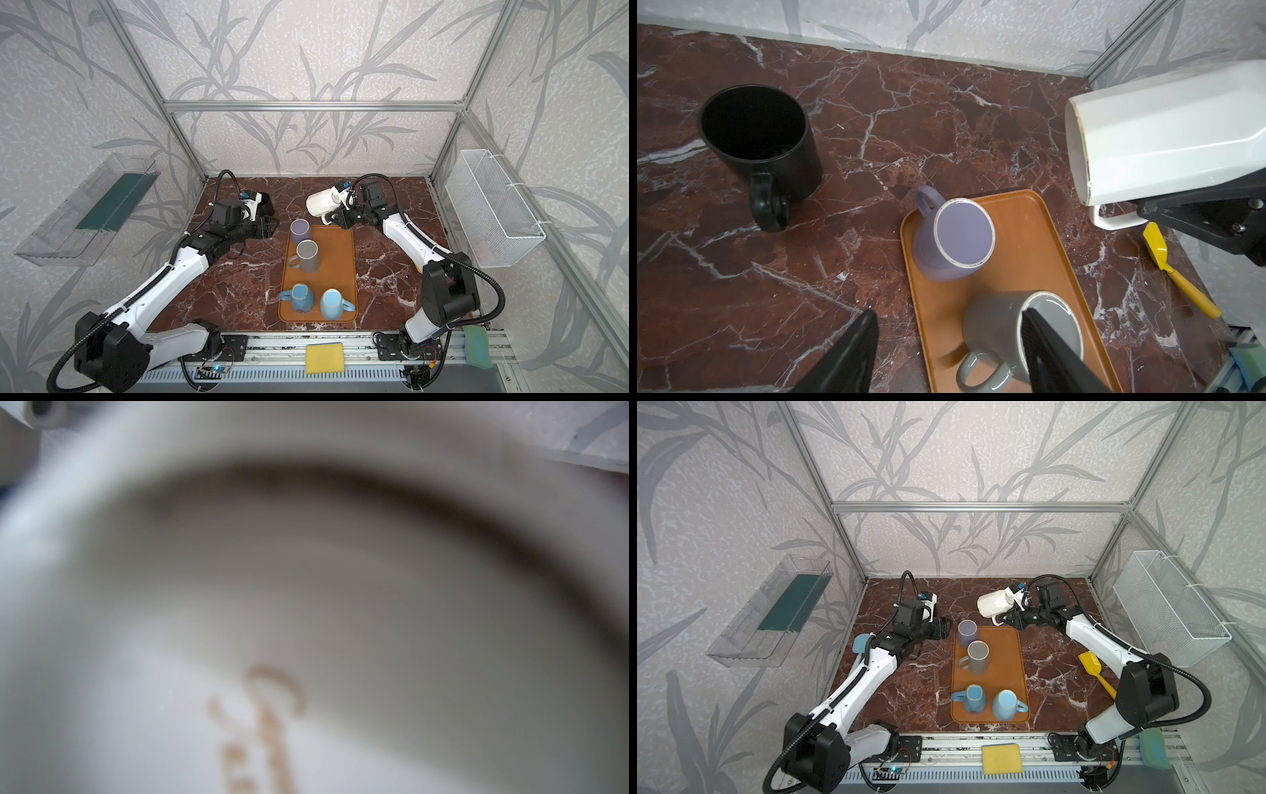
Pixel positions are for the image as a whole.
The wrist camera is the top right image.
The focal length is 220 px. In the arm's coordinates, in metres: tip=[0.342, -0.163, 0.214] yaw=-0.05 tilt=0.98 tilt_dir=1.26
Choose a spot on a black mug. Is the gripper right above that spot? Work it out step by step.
Black mug: pixel (759, 142)
Spot straight below the gripper: (887, 318)
Error right in the picture ≈ -0.173 m
Error up in the picture ≈ 0.175 m
Picture right, in the arm's axes = (cos(yaw), sin(yaw)) = (cos(-0.05), sin(-0.05)) = (0.999, -0.050)
Picture up, in the arm's axes = (-sin(yaw), cos(yaw)) = (0.050, 0.999)
Move = error right × picture right + error up × picture up = -0.173 × (0.999, -0.050) + 0.175 × (0.050, 0.999) = (-0.164, 0.183) m
New position = tip + move = (0.342, -0.163) + (-0.164, 0.183) = (0.178, 0.020) m
Length of the move = √((-0.164)² + 0.183²) = 0.246 m
Lined up (within 0.02 m)? 0.246 ≥ 0.02, so no
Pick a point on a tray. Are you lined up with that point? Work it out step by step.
Tray: pixel (1028, 238)
Spot straight below the gripper: (887, 318)
Error right in the picture ≈ 0.221 m
Error up in the picture ≈ 0.110 m
Picture right, in the arm's axes = (cos(yaw), sin(yaw)) = (cos(-0.05), sin(-0.05)) = (0.999, -0.050)
Picture up, in the arm's axes = (-sin(yaw), cos(yaw)) = (0.050, 0.999)
Move = error right × picture right + error up × picture up = 0.221 × (0.999, -0.050) + 0.110 × (0.050, 0.999) = (0.226, 0.099) m
New position = tip + move = (0.342, -0.163) + (0.226, 0.099) = (0.568, -0.064) m
Length of the move = √(0.226² + 0.099²) = 0.247 m
Lined up (within 0.02 m)? 0.247 ≥ 0.02, so no
